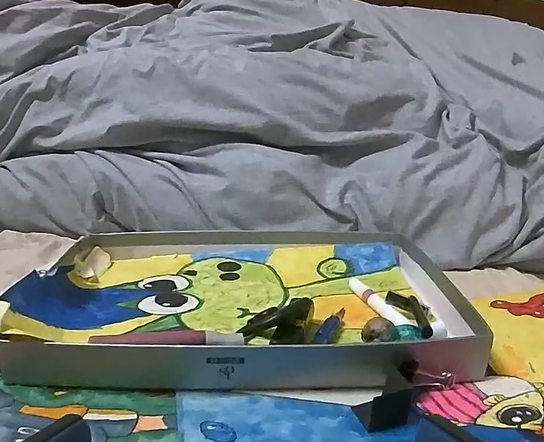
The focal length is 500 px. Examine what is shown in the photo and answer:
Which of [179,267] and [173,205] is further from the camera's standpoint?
[173,205]

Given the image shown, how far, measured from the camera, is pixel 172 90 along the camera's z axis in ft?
2.150

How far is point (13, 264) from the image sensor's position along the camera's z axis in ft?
1.832

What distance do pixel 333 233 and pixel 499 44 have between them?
1.868 ft

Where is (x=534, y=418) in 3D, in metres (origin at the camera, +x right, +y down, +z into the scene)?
(0.171, 0.120, 0.275)

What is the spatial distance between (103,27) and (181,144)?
0.374 metres

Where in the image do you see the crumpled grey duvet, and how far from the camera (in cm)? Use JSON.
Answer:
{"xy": [315, 130], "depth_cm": 62.7}

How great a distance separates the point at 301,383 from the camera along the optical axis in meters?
0.320

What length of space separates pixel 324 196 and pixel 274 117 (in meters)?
0.121

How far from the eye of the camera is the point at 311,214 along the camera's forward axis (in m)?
0.585

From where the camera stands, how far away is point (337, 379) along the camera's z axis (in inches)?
12.60

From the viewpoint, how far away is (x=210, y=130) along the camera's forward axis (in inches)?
25.53

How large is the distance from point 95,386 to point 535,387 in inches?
12.32

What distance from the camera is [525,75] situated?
27.53 inches

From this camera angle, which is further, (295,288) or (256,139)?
(256,139)

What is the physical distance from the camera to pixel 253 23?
0.780 metres

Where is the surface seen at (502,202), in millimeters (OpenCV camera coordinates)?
(268, -29, 548)

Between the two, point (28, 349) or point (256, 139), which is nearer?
point (28, 349)
